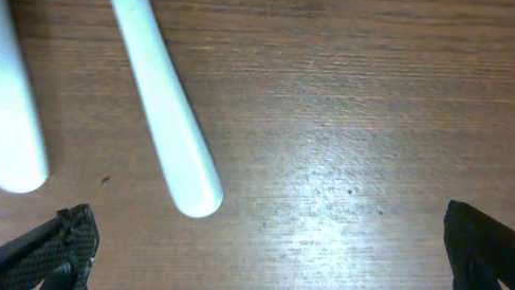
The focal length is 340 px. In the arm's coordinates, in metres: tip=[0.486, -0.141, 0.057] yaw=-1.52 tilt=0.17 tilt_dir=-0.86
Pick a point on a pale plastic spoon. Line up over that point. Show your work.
Pale plastic spoon: at (8, 129)
Where the gripper would land: (243, 132)
Offset right in the image ~ -0.092 m
Offset up in the image ~ 0.010 m
Image right, in the arm's axes = (cos(yaw), sin(yaw)) = (cos(-1.52), sin(-1.52)) = (0.051, -0.999)
Image up, in the arm's axes = (-sin(yaw), cos(yaw)) = (0.999, 0.051)
Move = offset right * image right + offset up * image up = -0.092 * (0.051, -0.999) + 0.010 * (0.999, 0.051) = (0.005, 0.092) m
Goal = tip + move = (0.486, -0.141) + (0.005, 0.092) = (0.491, -0.049) m
Length of the move = sqrt(0.005**2 + 0.092**2) = 0.092 m
Lined up before the move (within 0.02 m)? 0.092 >= 0.02, so no
